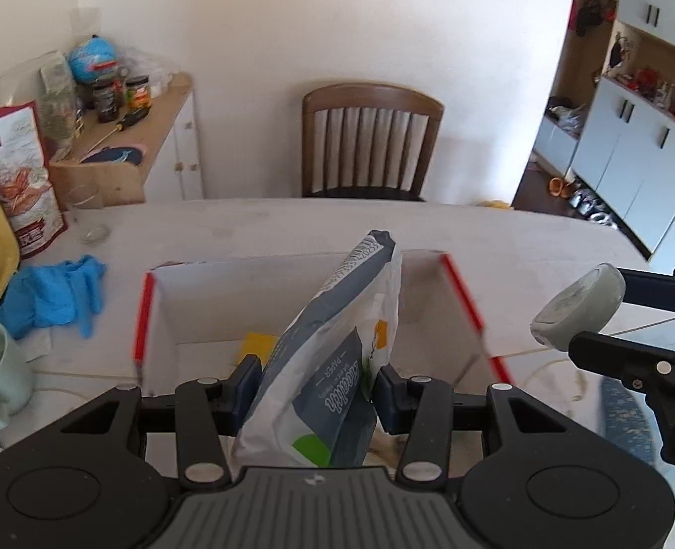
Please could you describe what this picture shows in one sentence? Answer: A black gripper holds a white-and-grey packet over an open white box with red edges on a pale table, with a chair, cabinets and assorted household items around the room.
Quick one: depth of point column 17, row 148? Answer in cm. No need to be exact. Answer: 34
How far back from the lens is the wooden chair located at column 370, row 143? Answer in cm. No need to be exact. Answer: 117
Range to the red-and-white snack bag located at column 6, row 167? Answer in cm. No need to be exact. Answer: 34
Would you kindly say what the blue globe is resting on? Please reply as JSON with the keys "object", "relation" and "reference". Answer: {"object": "blue globe", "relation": "on", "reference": "wooden-topped cabinet"}
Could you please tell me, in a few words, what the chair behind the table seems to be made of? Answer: Brown wood
